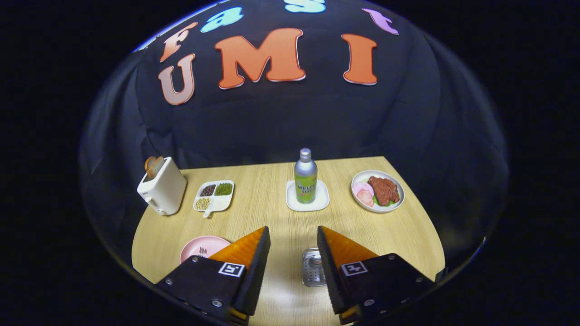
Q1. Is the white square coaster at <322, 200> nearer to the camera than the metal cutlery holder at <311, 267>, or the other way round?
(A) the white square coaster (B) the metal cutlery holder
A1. (B)

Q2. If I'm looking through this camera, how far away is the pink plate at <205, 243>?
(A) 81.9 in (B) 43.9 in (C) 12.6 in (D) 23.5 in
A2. (C)

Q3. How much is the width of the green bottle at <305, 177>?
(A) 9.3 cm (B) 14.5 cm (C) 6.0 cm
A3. (C)

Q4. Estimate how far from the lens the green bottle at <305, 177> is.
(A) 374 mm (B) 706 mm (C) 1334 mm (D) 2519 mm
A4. (A)

